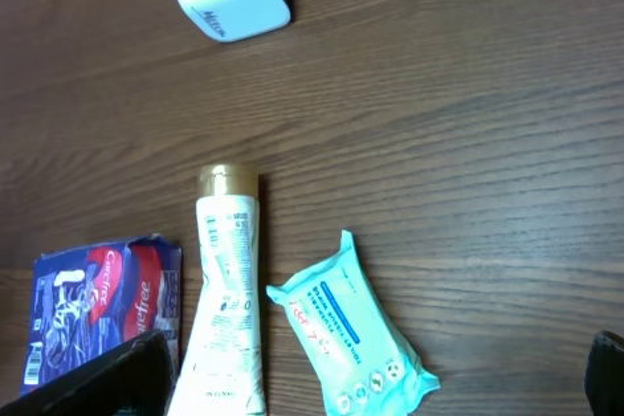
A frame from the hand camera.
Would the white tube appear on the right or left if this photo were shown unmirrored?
left

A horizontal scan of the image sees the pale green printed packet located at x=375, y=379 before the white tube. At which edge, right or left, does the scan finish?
left

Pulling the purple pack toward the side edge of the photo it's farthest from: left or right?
right

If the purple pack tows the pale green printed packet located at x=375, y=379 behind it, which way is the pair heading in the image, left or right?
left

